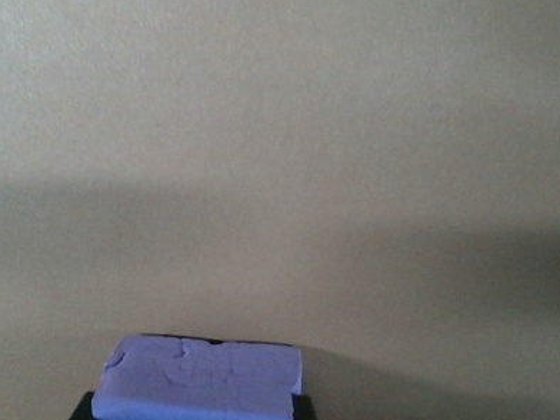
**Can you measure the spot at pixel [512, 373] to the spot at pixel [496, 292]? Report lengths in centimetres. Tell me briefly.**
About 2.9 cm.

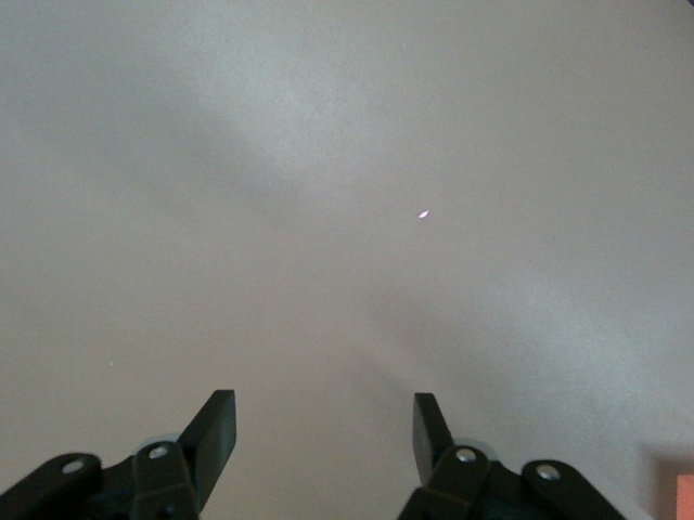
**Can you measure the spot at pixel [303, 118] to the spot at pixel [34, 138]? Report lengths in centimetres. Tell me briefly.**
About 24.7 cm.

